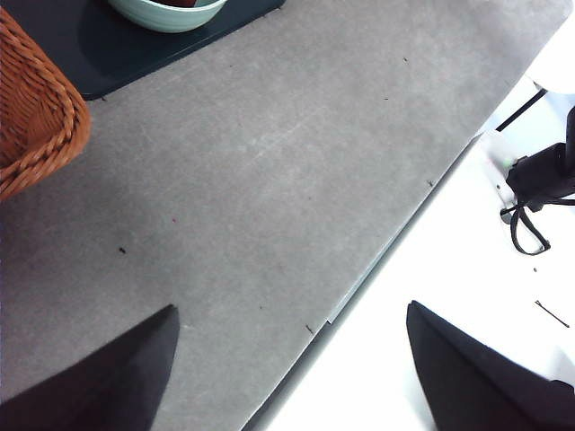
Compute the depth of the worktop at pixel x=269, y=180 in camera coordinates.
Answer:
364 mm
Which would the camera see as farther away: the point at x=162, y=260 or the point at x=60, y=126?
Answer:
The point at x=162, y=260
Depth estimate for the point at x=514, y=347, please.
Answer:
428 mm
